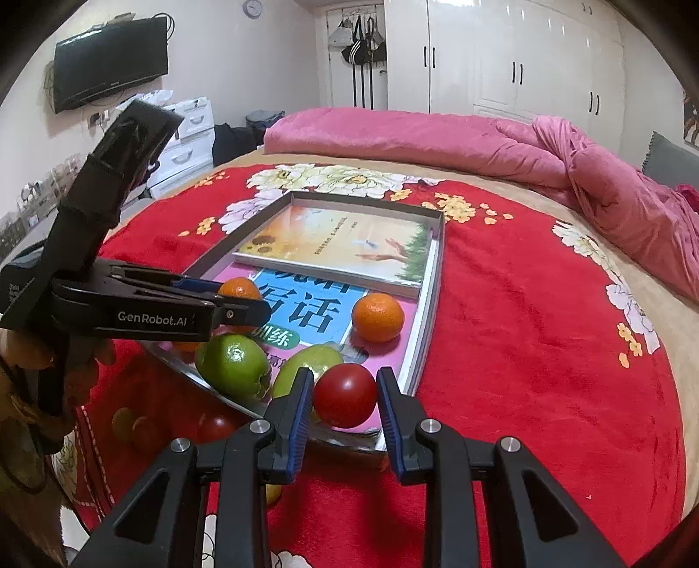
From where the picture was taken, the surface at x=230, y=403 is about 5.2 in away.
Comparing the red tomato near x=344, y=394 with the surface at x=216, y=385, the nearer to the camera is the red tomato near x=344, y=394.
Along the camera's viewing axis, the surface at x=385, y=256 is 10.7 in out.
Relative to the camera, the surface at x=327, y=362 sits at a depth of 5.9 in.
